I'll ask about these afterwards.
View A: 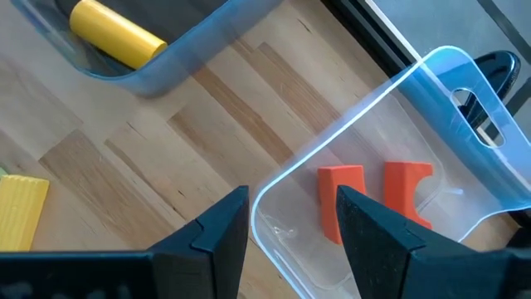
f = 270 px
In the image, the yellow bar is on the left.
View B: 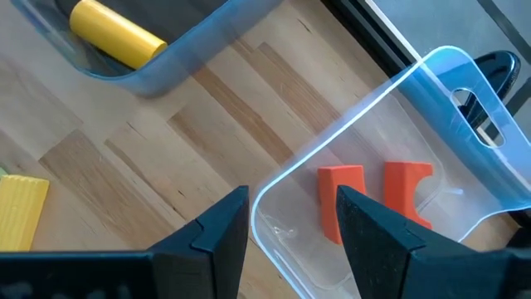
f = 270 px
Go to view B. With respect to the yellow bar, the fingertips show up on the right side of the frame.
